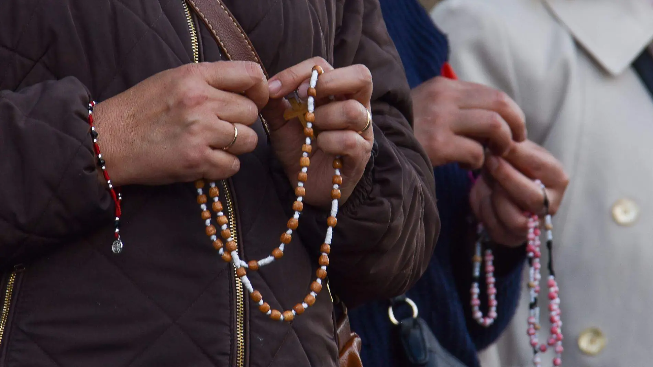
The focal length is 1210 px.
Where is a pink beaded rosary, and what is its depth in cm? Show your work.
Pixel: (531, 287)
Edges: (537, 181), (541, 366)
Size in the image = sqrt((541 - 537)^2 + (366 - 181)^2) = 185 px
Real size ≈ 14.0 cm
Depth = focal length * real size / size in the image = 1210 * 14.0 / 185 = 91.6 cm
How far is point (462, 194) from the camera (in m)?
0.955
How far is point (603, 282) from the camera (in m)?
0.965
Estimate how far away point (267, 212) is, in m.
0.624
